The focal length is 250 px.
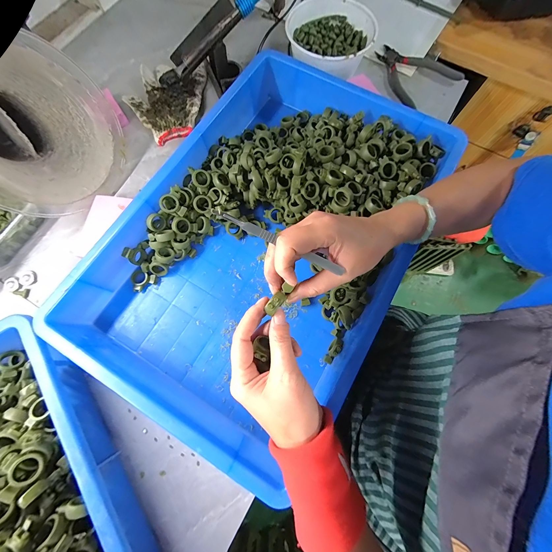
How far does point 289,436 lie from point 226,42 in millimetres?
732

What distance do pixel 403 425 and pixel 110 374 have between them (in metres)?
0.36

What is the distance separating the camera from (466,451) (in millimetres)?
191

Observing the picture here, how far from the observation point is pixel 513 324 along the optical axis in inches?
8.12

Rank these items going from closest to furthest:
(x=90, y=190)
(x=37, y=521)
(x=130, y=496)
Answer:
(x=37, y=521)
(x=130, y=496)
(x=90, y=190)

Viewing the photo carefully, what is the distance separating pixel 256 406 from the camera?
219mm

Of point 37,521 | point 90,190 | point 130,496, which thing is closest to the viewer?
point 37,521

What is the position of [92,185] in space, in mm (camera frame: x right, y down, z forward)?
(-309, -152, 413)

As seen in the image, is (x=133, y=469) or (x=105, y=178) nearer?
(x=133, y=469)

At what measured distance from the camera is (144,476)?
12.86 inches

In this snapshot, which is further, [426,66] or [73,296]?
[426,66]

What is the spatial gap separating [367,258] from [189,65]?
477 millimetres

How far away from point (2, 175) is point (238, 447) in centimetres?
50.8

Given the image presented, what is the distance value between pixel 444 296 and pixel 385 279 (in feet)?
3.41

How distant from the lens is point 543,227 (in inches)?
9.68

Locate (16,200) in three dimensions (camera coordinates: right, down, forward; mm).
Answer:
(-365, -106, 345)

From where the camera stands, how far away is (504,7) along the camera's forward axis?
52.2 cm

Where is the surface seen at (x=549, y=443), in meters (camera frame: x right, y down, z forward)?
(0.177, 0.108, 0.159)

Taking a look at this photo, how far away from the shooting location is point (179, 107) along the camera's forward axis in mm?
488

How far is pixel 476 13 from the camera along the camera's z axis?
0.56m

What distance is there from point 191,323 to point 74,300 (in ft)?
0.51

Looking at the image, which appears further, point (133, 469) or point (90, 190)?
point (90, 190)

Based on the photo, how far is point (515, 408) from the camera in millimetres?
178
